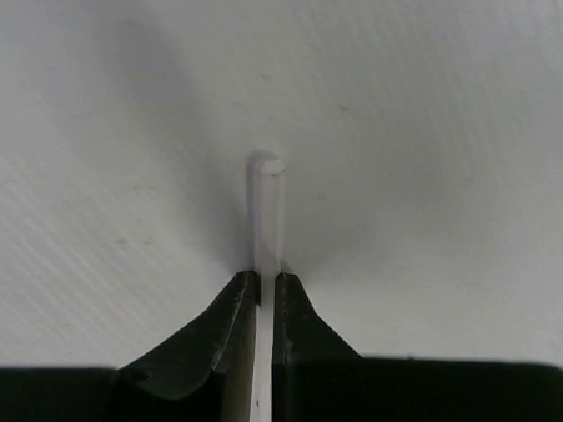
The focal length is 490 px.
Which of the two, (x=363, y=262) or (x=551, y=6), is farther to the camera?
(x=363, y=262)

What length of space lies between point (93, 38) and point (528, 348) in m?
0.165

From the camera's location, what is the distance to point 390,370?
3.4 centimetres

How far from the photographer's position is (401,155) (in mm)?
129

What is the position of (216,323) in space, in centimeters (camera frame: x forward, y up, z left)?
(10.2, -2.4, 1.4)

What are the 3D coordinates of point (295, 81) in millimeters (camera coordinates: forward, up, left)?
(120, 31, -3)

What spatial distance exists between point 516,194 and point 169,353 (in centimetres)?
10.3

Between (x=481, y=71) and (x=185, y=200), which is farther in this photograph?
(x=185, y=200)

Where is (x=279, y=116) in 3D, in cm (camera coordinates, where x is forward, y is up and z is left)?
(12.5, 2.4, 0.1)

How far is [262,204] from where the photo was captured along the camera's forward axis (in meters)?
0.137

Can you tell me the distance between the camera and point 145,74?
0.394 ft

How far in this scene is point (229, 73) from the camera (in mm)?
119

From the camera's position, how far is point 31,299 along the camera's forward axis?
161 mm

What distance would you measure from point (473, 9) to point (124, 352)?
152 millimetres

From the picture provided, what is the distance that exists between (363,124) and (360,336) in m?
0.076

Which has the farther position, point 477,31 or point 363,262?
point 363,262

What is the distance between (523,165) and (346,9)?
0.063 m

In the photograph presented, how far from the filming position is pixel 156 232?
0.475 feet

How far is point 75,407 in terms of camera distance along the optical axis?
38 mm

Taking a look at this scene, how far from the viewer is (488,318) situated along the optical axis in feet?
0.523

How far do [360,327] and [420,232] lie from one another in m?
0.041
